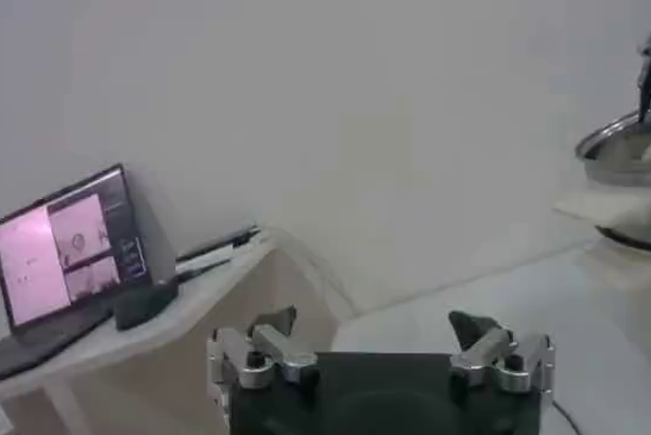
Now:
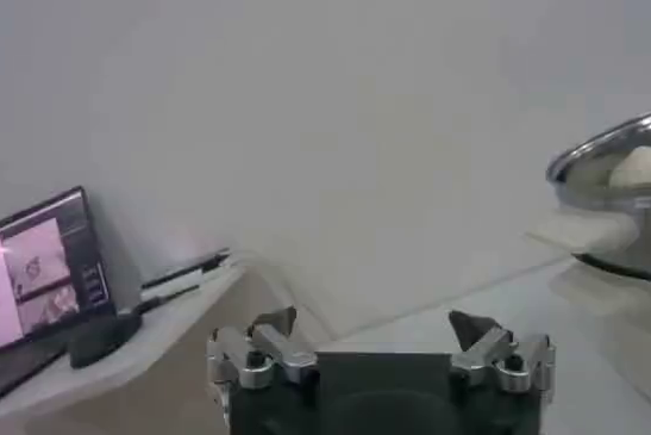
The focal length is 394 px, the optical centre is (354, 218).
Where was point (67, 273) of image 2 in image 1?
[108, 246]
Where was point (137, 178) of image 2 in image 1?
[171, 156]
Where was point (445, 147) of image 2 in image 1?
[473, 126]
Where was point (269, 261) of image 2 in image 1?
[296, 238]
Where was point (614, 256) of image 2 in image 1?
[641, 231]
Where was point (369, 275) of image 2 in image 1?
[394, 254]
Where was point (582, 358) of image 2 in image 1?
[605, 336]
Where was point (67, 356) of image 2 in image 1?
[113, 319]
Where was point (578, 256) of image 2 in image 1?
[604, 231]
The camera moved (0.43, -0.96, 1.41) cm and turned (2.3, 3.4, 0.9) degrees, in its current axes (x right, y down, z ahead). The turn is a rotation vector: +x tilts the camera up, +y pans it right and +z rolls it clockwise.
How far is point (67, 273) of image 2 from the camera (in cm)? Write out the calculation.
Same point in image 1: (108, 246)
Lens distortion: small
With the camera's turn undone = (108, 246) rotated by (-2.3, -3.4, -0.9) degrees = (74, 268)
Disparity in x = 74 - 67 = 7 px, too small to triangulate
Depth by eye ≈ 74.2 cm
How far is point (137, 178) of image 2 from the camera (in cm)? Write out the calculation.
Same point in image 1: (171, 156)
Lens distortion: small
With the camera's turn undone = (171, 156) rotated by (-2.3, -3.4, -0.9) degrees = (142, 174)
Disparity in x = 142 - 137 = 5 px, too small to triangulate
Depth by eye ≈ 74.4 cm
